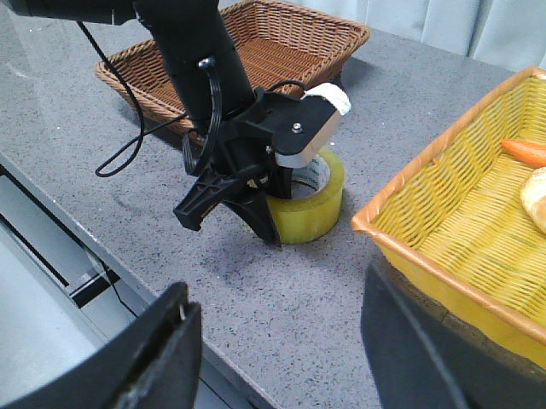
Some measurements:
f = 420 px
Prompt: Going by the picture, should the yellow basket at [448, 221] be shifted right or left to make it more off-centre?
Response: Right.

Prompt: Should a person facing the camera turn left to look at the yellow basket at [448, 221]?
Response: Yes.

